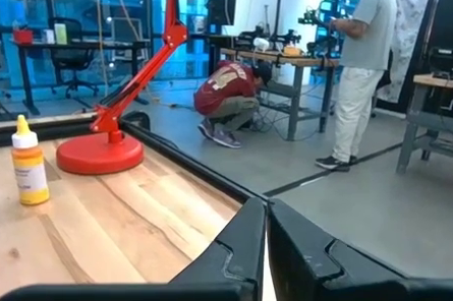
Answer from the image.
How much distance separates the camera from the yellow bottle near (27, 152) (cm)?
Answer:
42.4 cm
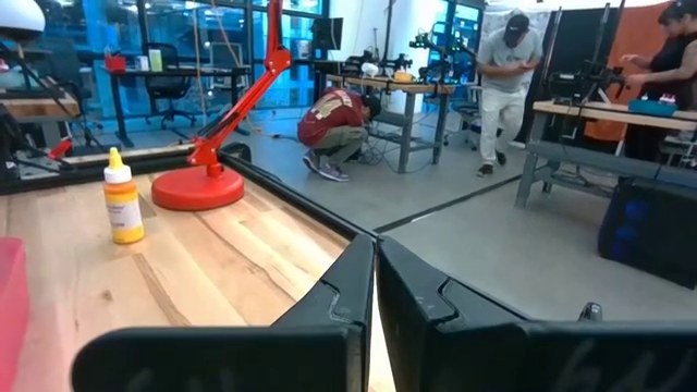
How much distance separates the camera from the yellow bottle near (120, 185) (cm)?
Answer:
42.5 cm
